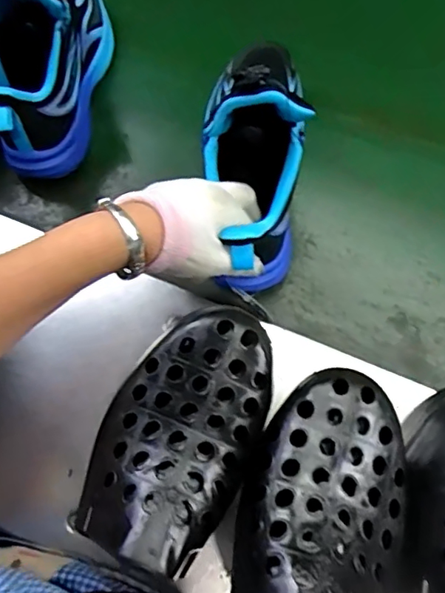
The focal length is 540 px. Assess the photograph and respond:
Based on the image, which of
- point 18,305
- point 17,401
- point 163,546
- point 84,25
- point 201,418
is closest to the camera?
point 163,546

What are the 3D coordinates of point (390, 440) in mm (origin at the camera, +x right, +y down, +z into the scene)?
(91, 77, 289)

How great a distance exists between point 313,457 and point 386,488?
0.149 ft

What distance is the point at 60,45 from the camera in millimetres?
491

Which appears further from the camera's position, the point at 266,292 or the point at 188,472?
the point at 266,292

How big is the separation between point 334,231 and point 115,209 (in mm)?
235

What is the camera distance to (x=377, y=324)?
0.485 meters

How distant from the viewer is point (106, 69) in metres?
0.590

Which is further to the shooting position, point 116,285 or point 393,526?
point 116,285

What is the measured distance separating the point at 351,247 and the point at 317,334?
0.092m

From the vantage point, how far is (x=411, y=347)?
47.7 centimetres

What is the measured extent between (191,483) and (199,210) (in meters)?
0.193

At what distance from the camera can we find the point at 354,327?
48.7cm

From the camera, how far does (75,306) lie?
0.484 metres

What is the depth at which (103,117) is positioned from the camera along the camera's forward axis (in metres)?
0.578

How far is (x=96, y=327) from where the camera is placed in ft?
1.575

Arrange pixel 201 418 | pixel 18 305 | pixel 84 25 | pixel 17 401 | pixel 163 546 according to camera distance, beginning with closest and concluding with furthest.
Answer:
pixel 163 546
pixel 201 418
pixel 18 305
pixel 17 401
pixel 84 25

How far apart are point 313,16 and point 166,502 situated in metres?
0.966

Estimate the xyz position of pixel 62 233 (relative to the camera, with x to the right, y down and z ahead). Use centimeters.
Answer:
(-10.3, -4.1, 35.1)

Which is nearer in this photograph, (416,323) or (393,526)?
(393,526)

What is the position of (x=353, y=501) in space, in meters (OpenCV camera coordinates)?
(0.066, 0.103, 0.270)

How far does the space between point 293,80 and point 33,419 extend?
1.288ft

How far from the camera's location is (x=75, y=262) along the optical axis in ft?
1.158
